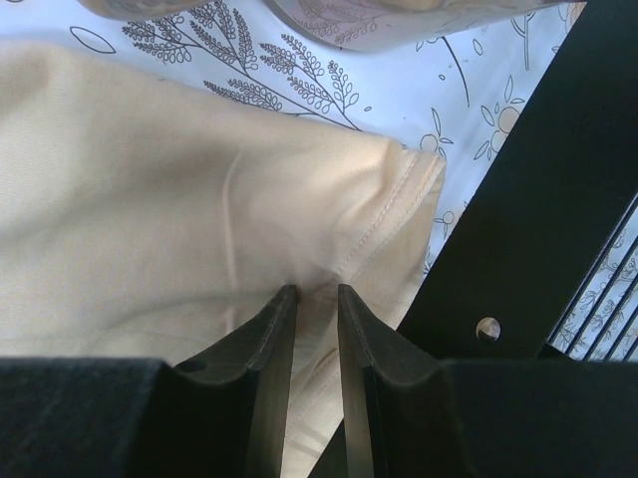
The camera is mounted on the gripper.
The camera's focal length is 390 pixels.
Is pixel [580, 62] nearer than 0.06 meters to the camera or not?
no

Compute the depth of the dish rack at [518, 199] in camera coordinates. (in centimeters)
12.7 centimeters

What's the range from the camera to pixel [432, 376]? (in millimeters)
39 millimeters

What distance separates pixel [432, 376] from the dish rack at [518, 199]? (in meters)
0.106 meters

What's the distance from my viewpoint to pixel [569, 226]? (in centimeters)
11.0 centimeters

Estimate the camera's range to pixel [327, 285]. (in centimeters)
14.8 centimeters

